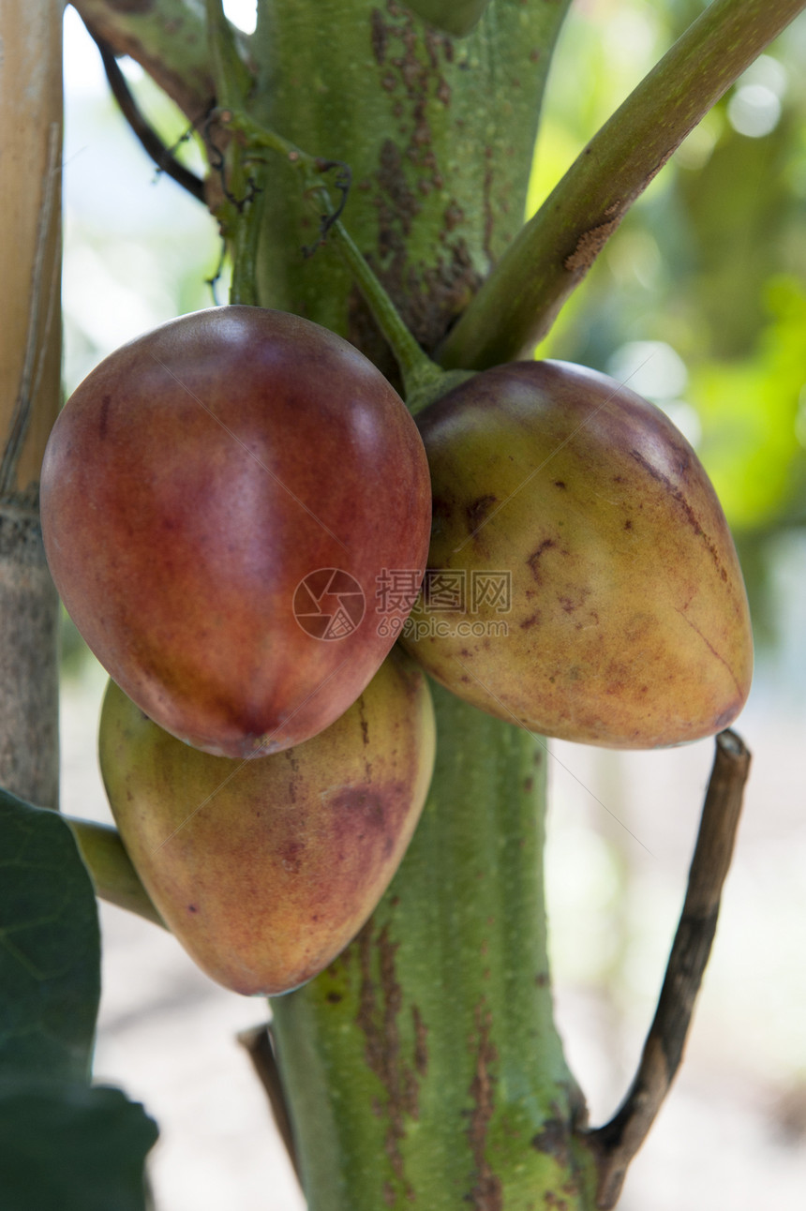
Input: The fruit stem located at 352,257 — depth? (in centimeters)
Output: It's about 20.4 centimeters away.
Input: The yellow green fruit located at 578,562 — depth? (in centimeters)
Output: It's about 18.9 centimeters away.
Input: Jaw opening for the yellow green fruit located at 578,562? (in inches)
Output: Looks like 1.7 inches.
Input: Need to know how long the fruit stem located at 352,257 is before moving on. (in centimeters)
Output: Estimated 4.7 centimeters.
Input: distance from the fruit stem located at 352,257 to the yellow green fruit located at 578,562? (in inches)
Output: I get 2.1 inches.
